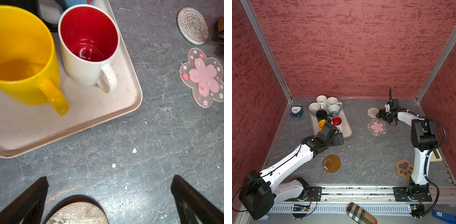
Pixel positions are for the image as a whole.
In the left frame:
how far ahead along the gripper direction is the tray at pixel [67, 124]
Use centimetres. Still 12.6 centimetres.
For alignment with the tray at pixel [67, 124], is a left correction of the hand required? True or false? true
